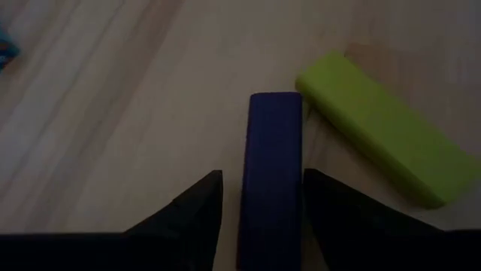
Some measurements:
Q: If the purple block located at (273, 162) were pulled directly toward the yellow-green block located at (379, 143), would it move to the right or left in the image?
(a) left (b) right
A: (b) right
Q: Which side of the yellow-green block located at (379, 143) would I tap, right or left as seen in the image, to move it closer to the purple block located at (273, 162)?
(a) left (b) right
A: (b) right
